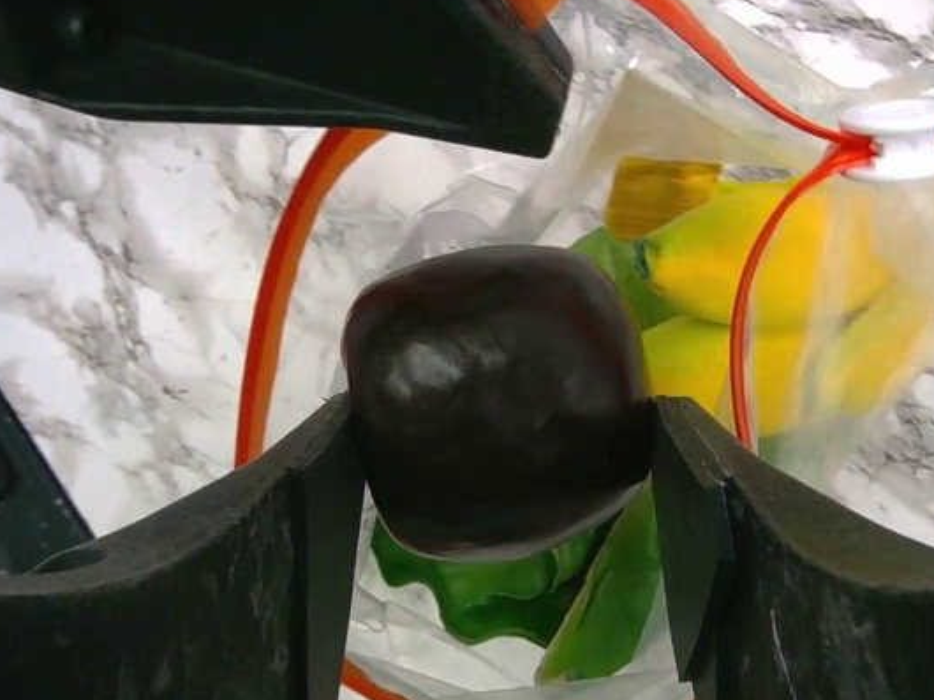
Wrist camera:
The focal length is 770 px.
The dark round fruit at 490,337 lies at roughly 13 cm from the camera.
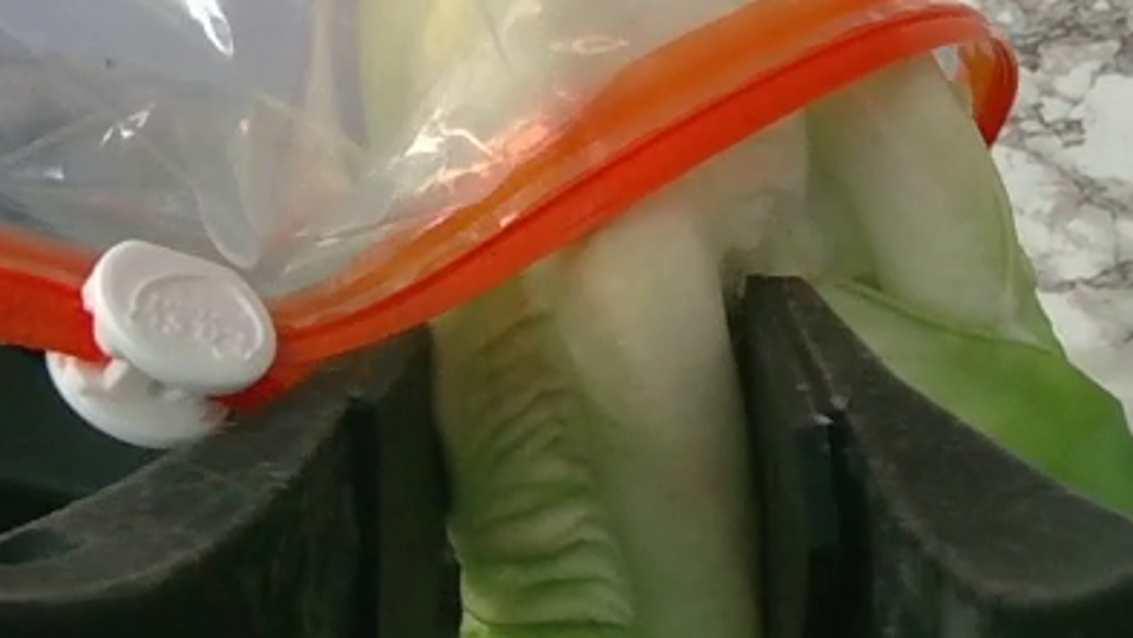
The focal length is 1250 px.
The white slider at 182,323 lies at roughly 11 cm from the camera.
